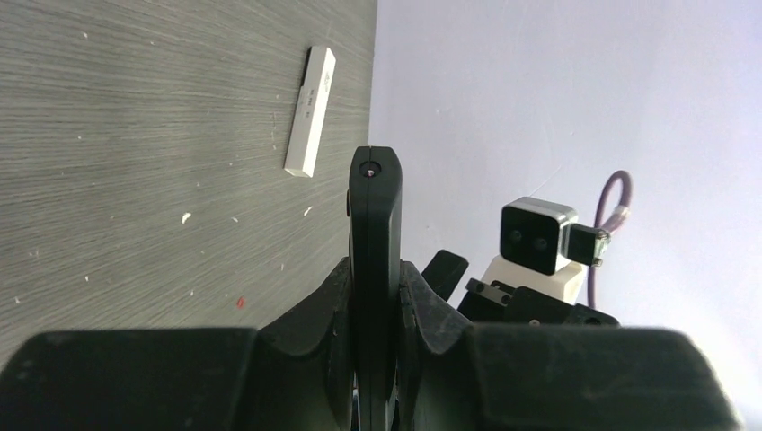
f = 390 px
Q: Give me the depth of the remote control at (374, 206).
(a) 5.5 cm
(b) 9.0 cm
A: b
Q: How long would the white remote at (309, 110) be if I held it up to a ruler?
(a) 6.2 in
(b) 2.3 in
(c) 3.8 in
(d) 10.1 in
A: a
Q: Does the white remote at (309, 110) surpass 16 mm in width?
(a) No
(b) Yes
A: b
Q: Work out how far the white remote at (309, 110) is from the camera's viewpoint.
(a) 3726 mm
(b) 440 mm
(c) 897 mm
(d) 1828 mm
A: b
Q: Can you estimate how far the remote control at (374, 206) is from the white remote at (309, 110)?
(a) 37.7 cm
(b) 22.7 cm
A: a
